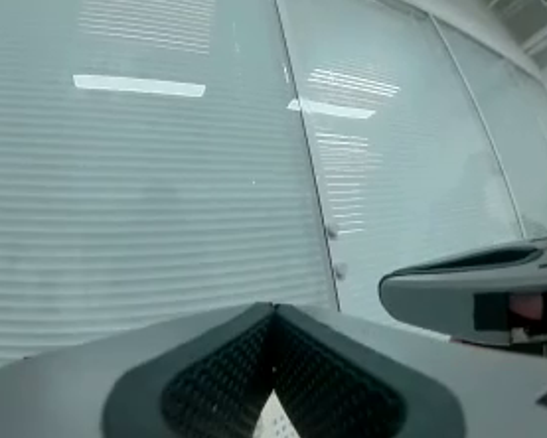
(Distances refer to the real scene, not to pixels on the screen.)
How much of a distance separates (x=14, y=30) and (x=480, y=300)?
965mm

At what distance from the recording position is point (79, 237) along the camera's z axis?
52.0cm

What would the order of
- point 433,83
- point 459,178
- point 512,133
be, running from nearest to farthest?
point 459,178, point 433,83, point 512,133

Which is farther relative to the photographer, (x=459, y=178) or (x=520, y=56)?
(x=520, y=56)

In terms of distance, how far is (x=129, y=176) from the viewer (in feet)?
1.895

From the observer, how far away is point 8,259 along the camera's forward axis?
0.457m

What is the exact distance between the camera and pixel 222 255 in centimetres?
62.4

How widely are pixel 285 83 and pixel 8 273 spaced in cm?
80.6

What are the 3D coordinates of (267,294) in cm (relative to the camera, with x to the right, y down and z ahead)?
(-1.3, 16.4, 64.2)

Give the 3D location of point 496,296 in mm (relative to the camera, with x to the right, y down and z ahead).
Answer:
(97, 38, 114)

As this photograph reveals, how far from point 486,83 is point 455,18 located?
58.8 centimetres

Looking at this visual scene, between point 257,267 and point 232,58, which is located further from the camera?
point 232,58

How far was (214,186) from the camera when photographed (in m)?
0.648

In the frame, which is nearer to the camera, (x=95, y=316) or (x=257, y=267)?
(x=95, y=316)

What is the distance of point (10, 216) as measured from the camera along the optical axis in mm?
468

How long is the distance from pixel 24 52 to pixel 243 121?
0.577 m

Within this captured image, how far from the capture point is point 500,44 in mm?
1949

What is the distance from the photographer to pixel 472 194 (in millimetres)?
1069

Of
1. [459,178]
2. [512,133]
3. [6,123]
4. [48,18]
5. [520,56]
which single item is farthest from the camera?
[520,56]

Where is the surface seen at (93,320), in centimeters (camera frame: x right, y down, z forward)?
(-33.1, 20.0, 50.8)

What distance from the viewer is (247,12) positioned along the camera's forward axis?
0.811 metres

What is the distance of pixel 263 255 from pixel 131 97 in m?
0.472

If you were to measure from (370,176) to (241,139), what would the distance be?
395 millimetres
